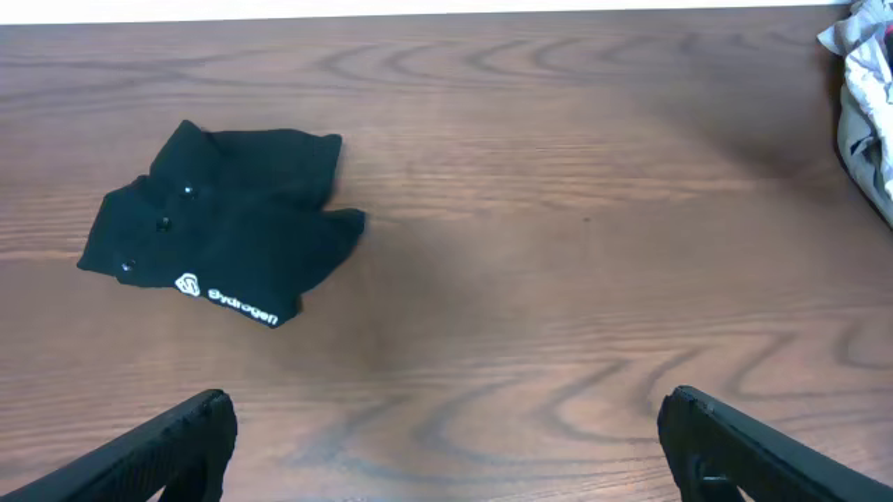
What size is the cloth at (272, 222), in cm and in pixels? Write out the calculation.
Real span ≈ 21.3 cm
Endpoints: (134, 181), (353, 246)
Span in the image = √((353 - 134)² + (246 - 181)²) = 228 px
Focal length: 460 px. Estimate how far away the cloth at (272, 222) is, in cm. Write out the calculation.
Distance = focal length × real span / span in the image = 460 × 21.3 / 228 = 43.0 cm
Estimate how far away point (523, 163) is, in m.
0.550
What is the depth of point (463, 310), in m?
0.460
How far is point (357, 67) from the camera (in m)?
0.597
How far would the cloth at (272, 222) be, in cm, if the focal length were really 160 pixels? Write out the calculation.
Distance = focal length × real span / span in the image = 160 × 21.3 / 228 = 14.9 cm
